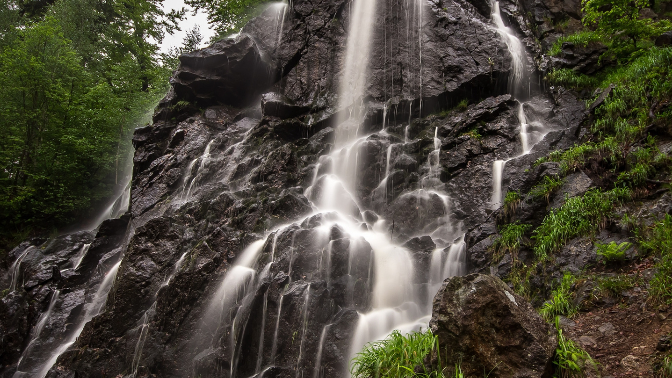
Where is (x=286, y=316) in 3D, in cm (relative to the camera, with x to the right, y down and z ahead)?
(-101, 254, 721)

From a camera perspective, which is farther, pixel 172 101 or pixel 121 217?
pixel 172 101

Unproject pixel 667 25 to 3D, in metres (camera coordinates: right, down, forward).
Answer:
(8.04, -3.96, 10.08)

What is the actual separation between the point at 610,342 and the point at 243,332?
5833mm

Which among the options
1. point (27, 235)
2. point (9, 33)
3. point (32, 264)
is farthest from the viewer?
point (9, 33)

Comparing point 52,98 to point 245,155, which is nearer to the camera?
point 245,155

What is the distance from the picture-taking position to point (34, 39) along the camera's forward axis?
53.9ft

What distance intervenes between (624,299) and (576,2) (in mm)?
15218

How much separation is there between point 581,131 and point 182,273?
10410 millimetres

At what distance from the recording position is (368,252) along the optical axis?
8513 mm

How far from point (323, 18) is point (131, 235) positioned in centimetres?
1185

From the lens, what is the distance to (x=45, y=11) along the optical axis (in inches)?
953

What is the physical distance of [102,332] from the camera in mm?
8096

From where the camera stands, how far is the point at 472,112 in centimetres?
1213

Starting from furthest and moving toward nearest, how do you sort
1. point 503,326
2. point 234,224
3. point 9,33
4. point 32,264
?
point 9,33
point 32,264
point 234,224
point 503,326

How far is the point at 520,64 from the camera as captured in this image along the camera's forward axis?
1361 cm

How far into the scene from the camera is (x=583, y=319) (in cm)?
540

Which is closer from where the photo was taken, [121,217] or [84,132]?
[121,217]

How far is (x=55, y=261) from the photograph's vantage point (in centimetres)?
1221

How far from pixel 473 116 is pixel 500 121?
30.1 inches

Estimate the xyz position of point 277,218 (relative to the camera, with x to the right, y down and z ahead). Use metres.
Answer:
(-1.63, 0.83, 9.96)

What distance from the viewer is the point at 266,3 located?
759 inches

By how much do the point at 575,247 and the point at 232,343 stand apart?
6659 mm
